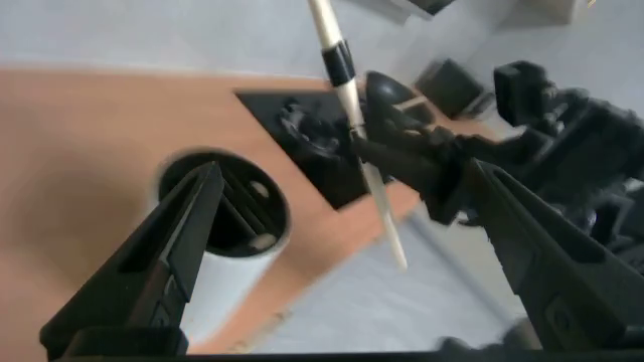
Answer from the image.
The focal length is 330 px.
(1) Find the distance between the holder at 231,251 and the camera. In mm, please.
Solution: 276 millimetres.
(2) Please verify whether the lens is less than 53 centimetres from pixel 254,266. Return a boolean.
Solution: True
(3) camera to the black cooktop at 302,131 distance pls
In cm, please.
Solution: 90.4 centimetres.
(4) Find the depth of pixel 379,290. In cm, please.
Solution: 188.6 centimetres.
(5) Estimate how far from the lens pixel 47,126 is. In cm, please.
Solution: 48.6 centimetres.
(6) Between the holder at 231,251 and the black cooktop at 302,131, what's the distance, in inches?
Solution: 26.0 inches.
